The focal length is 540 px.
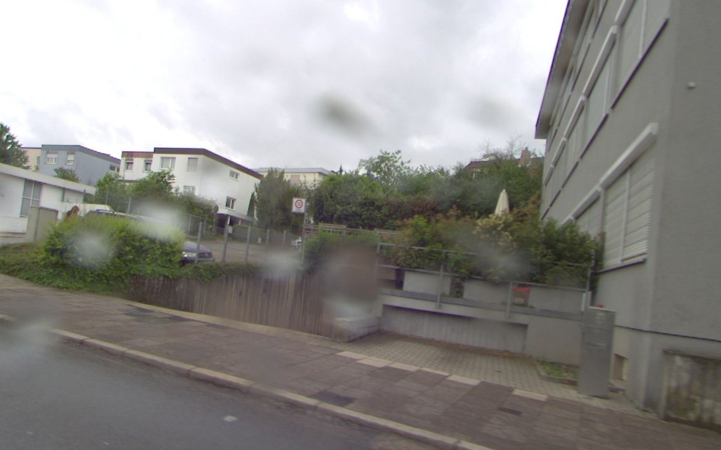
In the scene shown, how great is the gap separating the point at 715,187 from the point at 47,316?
9265 millimetres

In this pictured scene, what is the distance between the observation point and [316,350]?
8.00 metres

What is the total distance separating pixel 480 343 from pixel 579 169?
22.4 ft

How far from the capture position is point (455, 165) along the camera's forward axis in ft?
107

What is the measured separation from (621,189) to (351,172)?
26678mm

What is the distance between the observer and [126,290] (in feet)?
41.1

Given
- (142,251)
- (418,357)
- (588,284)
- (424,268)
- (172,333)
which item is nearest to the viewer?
(172,333)

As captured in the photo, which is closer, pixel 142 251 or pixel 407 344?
pixel 407 344

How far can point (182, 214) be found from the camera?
40.2 m

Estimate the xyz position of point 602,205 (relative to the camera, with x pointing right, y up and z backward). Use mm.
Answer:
(4848, 355, -11606)

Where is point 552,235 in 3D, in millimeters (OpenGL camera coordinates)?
(3665, -215, -10935)

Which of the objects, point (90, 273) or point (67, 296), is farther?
point (90, 273)

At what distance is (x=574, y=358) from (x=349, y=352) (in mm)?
5143

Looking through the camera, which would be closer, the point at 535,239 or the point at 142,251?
the point at 535,239

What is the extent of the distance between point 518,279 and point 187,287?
7.78 metres

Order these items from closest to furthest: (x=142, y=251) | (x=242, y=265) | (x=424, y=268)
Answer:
(x=424, y=268) < (x=142, y=251) < (x=242, y=265)

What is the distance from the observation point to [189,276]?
13266mm

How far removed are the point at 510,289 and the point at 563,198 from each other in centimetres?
882

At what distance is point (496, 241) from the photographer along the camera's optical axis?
11331 mm

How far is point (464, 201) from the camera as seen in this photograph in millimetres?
30870

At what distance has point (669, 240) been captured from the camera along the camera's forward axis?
7.26 metres

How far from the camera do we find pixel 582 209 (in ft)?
46.1

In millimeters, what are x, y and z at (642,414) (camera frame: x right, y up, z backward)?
(3446, -2255, -6993)
